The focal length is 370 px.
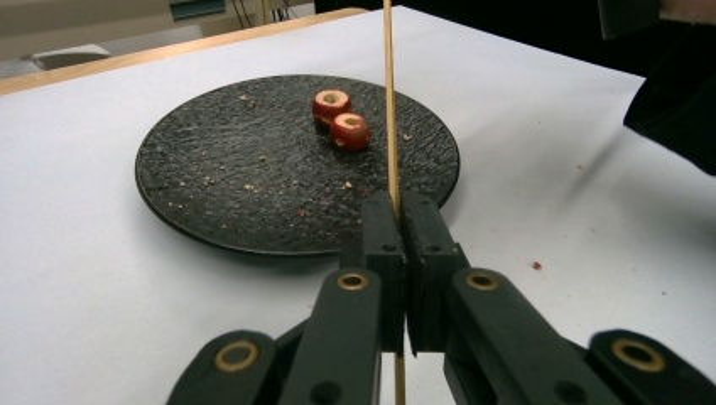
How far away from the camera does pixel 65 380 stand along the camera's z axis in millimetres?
149

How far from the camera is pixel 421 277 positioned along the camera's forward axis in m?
0.08

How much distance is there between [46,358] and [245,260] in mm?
91

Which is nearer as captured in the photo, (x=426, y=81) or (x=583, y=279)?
(x=583, y=279)

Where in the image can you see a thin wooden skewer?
(389,93)

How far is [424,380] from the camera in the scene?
158mm

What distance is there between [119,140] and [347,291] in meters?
0.28

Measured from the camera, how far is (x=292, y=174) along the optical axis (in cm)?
24.1

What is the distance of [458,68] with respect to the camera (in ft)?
1.40

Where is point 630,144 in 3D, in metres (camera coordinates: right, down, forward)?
(0.236, -0.051, 0.315)

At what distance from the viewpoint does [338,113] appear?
27.9cm

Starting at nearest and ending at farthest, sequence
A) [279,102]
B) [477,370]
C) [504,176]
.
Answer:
1. [477,370]
2. [504,176]
3. [279,102]

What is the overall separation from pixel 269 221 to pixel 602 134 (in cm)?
30.2

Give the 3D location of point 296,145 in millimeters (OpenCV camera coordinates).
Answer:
(-45, -41, 266)

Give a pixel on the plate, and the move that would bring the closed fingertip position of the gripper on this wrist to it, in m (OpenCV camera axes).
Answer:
(254, 169), offset (-0.078, -0.029, 0.128)

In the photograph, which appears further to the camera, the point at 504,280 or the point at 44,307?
the point at 44,307

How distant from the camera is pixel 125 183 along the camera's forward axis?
242mm

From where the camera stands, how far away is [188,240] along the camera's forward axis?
0.21m

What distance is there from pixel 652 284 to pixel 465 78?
0.906 ft
